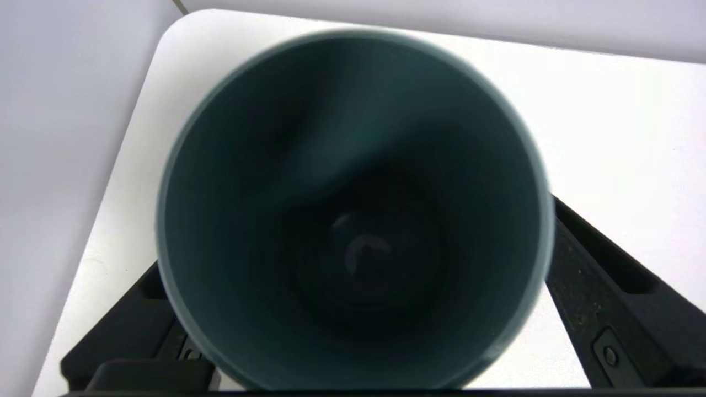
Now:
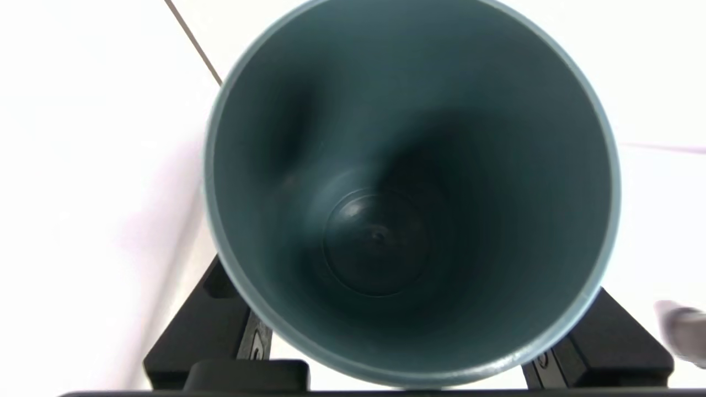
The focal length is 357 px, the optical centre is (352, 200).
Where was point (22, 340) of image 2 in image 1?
out of view
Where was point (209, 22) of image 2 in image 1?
out of view
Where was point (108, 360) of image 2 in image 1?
out of view
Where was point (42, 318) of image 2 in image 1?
out of view
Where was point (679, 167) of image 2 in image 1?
out of view
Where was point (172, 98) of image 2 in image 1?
out of view
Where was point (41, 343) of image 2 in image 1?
out of view
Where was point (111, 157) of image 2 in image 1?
out of view
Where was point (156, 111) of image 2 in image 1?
out of view
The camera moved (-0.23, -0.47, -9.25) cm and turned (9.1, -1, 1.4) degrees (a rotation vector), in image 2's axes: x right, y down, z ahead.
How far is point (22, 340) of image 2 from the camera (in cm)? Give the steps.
Match in image 1: out of view, so can't triangulate
Depth ≈ 16.1 cm
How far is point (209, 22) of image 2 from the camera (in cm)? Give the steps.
Match in image 1: out of view, so can't triangulate
Depth ≈ 22.9 cm
